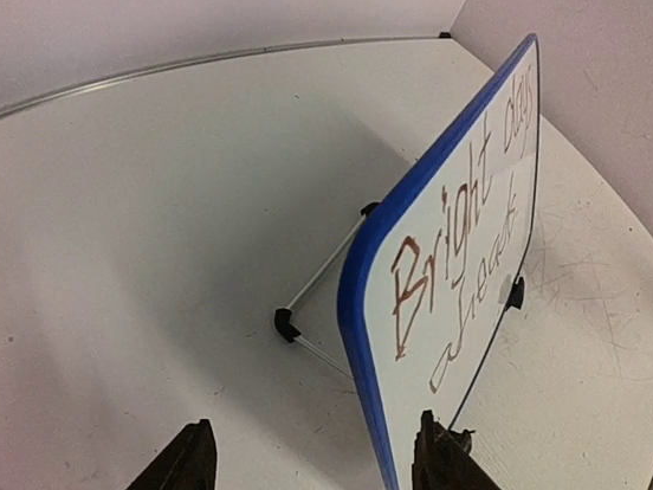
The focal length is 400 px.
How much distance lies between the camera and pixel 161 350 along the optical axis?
9.76 inches

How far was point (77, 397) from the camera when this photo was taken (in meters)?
0.211

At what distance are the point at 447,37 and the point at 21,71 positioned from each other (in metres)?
0.788

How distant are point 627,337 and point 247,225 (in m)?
0.463

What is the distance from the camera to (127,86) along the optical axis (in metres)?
0.377

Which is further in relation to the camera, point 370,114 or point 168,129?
point 370,114

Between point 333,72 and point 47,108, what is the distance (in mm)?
352

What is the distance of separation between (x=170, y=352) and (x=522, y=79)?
0.951 feet

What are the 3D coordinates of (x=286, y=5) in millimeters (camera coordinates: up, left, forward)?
(329, 53, 486)

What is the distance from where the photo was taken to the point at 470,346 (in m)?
0.227

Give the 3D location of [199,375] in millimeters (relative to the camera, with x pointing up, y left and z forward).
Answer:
(-86, 83, 247)

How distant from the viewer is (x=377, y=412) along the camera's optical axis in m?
0.126

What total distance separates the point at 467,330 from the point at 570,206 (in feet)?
1.362

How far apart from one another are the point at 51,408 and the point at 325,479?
7.21 inches

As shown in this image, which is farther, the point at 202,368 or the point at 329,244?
the point at 329,244

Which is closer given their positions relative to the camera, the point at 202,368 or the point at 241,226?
the point at 202,368

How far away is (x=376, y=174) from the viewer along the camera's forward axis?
407mm

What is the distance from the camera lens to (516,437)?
0.939ft

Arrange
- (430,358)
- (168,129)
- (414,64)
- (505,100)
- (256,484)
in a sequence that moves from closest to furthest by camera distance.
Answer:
(430,358) < (505,100) < (256,484) < (168,129) < (414,64)

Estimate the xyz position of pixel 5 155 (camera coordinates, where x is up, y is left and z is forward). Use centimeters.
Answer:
(8.2, 29.8, 28.5)

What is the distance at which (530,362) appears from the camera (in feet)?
1.093

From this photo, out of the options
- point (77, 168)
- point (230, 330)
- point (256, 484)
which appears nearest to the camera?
point (256, 484)

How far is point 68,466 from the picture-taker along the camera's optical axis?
0.185m
